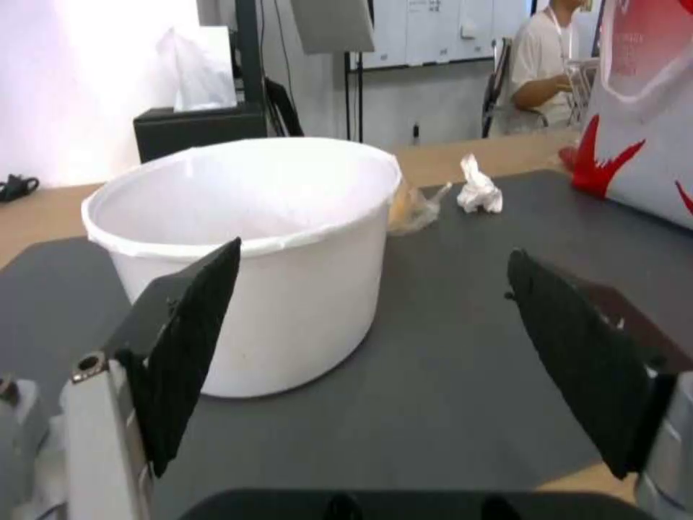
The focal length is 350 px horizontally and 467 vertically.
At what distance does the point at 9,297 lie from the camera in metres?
0.340

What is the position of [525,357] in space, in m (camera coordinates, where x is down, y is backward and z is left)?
(0.053, -0.253, -0.131)

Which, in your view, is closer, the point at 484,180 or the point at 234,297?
the point at 234,297

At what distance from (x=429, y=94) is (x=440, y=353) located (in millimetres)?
3189

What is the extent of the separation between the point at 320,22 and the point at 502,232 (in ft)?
5.428

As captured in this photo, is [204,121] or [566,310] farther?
[204,121]

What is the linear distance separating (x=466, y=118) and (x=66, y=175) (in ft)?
10.712

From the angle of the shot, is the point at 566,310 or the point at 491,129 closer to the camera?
the point at 566,310

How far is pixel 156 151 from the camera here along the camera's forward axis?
555 mm

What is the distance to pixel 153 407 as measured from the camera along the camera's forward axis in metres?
0.076

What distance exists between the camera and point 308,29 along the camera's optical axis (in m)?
1.854

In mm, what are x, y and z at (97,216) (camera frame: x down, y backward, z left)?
(-23, -233, 167)

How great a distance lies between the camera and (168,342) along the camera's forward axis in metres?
0.082

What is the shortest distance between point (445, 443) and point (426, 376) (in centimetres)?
4.4

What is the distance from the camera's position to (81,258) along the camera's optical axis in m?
0.402

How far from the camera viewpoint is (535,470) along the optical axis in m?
0.189

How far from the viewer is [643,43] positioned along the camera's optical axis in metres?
0.376
